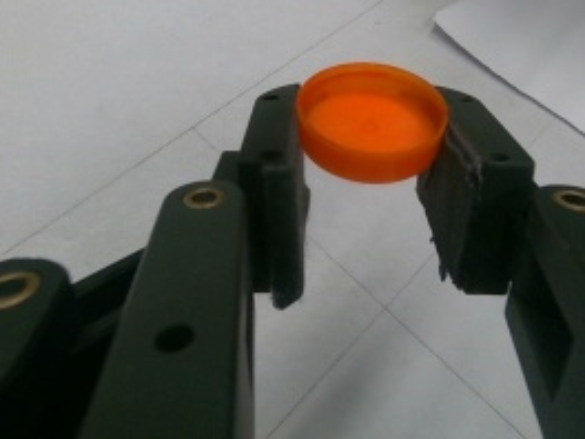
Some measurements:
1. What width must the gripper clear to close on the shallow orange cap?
around 3.1cm
